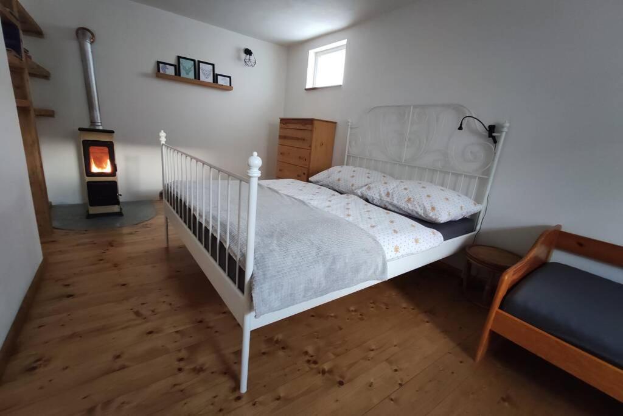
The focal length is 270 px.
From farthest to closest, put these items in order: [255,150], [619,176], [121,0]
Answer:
[255,150] > [121,0] > [619,176]

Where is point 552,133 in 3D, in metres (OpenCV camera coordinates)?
(1.61, -0.50, 1.81)

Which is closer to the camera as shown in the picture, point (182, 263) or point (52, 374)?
point (52, 374)

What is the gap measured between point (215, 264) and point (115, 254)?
1450 millimetres

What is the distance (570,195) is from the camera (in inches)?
69.9

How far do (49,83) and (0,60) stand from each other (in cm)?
178

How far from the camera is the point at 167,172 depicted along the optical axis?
2.53 m

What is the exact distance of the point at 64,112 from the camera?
118 inches

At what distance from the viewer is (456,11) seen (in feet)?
7.22

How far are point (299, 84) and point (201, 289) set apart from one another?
3.24 m

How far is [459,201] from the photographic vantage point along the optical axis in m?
2.04

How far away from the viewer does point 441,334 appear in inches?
67.3

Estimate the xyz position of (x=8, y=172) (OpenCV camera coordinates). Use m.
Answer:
(-1.67, -0.20, 1.50)

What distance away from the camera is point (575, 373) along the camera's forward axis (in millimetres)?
1206

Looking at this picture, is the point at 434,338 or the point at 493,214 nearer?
the point at 434,338

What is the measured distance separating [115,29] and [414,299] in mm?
4140

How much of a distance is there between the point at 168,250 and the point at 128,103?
2092mm

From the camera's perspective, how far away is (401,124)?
2.68 metres

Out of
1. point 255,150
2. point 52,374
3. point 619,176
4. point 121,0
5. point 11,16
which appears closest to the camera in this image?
point 52,374

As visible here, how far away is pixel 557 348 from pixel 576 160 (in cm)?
120

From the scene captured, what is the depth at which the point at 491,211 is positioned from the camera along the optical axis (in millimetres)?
2166

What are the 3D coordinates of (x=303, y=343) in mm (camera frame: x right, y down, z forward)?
(-43, 761, 1528)
